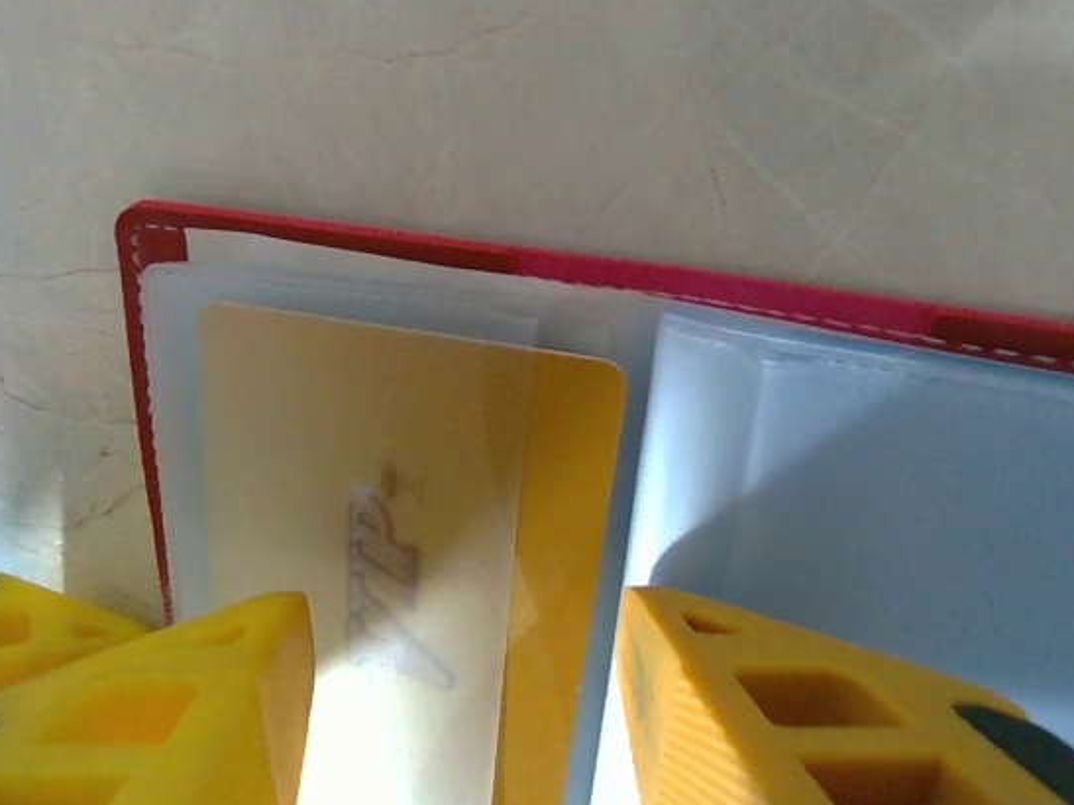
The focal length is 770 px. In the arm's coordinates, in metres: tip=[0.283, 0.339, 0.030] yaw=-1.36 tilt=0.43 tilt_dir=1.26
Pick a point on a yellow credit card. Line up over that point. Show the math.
Yellow credit card: at (568, 517)
Spot straight below the gripper: (484, 599)
Error right in the picture ≈ 0.010 m
Error up in the picture ≈ 0.013 m
Picture right, in the arm's axes = (cos(yaw), sin(yaw)) = (cos(-1.36), sin(-1.36)) = (0.209, -0.978)
Picture up, in the arm's axes = (-sin(yaw), cos(yaw)) = (0.978, 0.209)
Move = error right × picture right + error up × picture up = 0.010 × (0.209, -0.978) + 0.013 × (0.978, 0.209) = (0.015, -0.007) m
New position = tip + move = (0.283, 0.339) + (0.015, -0.007) = (0.298, 0.332) m
Distance to move = √(0.015² + (-0.007)²) = 0.017 m
Lined up before the move (within 0.02 m)? 0.017 < 0.02, so yes
